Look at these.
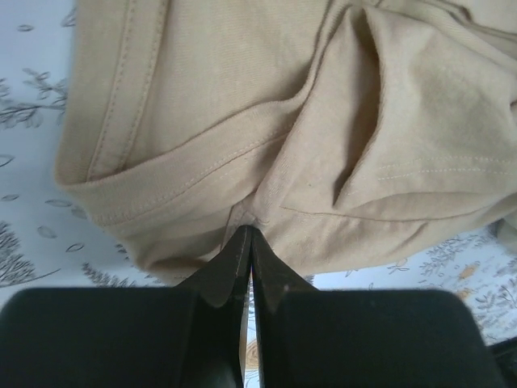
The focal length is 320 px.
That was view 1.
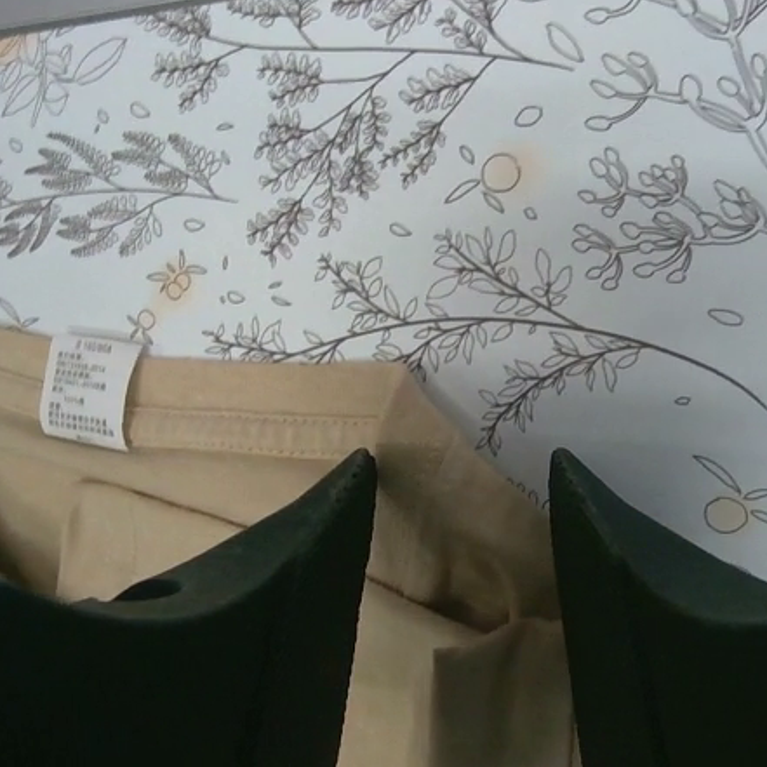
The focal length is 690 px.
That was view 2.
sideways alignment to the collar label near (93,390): 4 inches left
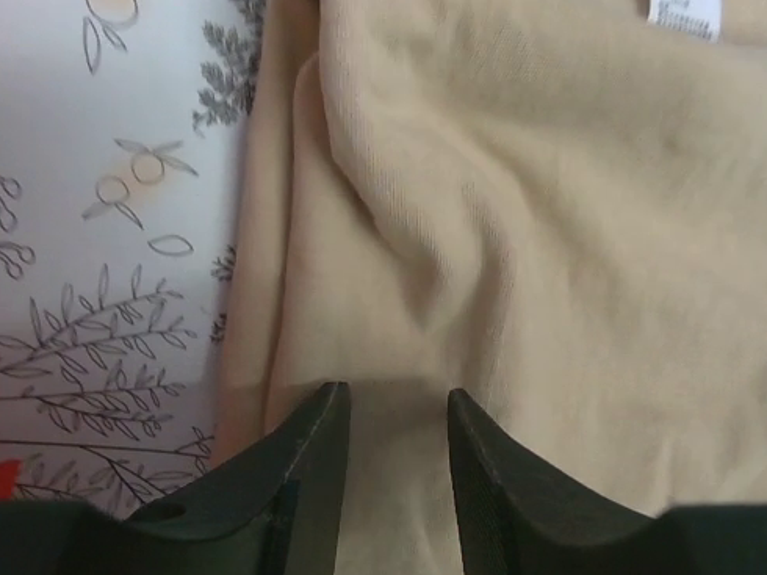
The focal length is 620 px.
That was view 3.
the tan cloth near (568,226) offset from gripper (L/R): 2 inches right
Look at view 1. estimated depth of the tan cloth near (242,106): 5 inches
